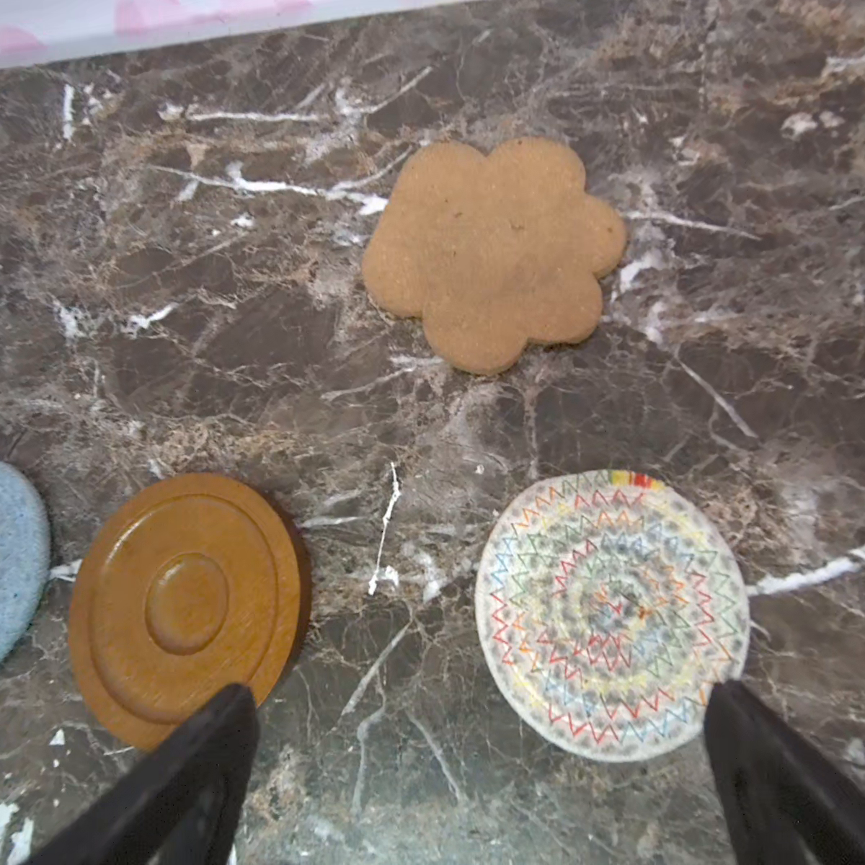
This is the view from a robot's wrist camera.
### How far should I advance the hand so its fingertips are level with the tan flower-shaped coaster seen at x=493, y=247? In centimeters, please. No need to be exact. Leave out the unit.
19

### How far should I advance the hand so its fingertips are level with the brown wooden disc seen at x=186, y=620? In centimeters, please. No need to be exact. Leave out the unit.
10

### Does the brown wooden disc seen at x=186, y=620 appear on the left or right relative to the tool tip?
left

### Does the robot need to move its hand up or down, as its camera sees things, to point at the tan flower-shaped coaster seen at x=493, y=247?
up

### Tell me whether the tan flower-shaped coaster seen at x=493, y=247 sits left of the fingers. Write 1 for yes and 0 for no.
0

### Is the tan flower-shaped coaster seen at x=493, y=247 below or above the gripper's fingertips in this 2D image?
above

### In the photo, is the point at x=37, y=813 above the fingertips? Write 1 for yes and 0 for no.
0

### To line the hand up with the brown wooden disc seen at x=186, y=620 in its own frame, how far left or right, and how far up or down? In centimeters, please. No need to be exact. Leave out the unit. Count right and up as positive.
(-13, -8)

